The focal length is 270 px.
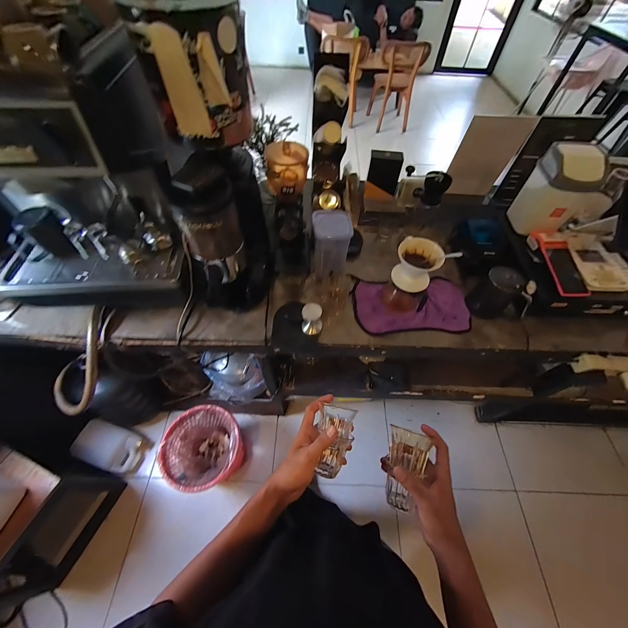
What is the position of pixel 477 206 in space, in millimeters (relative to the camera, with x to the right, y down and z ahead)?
(697, -458, 1165)

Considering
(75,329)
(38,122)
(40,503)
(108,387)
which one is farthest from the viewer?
(108,387)

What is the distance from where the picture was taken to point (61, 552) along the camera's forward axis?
3.716 ft

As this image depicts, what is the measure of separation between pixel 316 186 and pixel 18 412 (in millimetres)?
1478

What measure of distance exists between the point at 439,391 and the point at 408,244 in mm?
721

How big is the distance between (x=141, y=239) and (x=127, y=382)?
0.865 meters

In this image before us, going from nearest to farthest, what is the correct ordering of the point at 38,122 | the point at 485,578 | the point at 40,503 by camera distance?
the point at 38,122, the point at 40,503, the point at 485,578

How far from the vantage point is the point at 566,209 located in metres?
0.775

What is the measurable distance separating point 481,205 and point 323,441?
1.213 metres

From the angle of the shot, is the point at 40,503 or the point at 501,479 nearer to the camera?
the point at 40,503

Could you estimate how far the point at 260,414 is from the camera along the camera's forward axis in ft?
5.022

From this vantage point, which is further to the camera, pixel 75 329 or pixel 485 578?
pixel 485 578

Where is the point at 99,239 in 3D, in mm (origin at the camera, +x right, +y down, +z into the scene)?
(-497, -172, 634)

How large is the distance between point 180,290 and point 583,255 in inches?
45.13

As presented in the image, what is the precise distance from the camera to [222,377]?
4.230 ft

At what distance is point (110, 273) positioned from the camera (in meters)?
0.677

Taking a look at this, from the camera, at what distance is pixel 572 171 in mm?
700

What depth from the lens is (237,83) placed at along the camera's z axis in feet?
1.543

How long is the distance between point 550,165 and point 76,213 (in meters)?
1.258

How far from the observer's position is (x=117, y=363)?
1.146m

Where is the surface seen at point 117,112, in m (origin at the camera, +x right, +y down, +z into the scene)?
(-0.325, -0.334, 0.454)

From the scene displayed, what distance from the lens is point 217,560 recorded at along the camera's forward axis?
0.364 meters

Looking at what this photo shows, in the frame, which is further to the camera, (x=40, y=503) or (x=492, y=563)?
(x=492, y=563)
